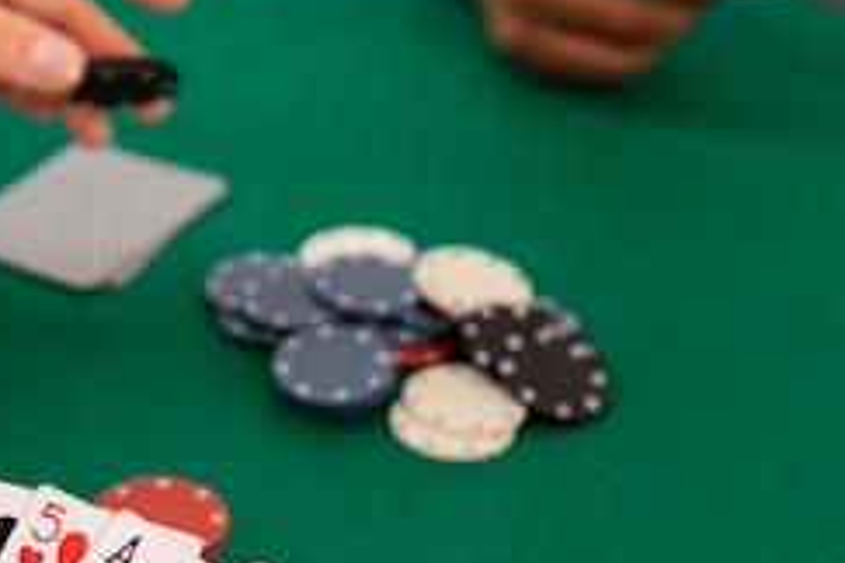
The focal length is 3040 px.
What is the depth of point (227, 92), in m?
1.102
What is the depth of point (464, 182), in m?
1.055
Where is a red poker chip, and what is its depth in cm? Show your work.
Position in the image: (175, 509)
Opposite edges: (109, 488), (231, 526)
Size in pixels = sqrt((231 - 109)**2 + (526 - 488)**2) = 128 px
Physical size ~ 3.6 cm
Depth = focal length * physical size / size in pixels = 3040 * 3.6 / 128 = 85.5 cm
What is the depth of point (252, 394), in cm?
94.2
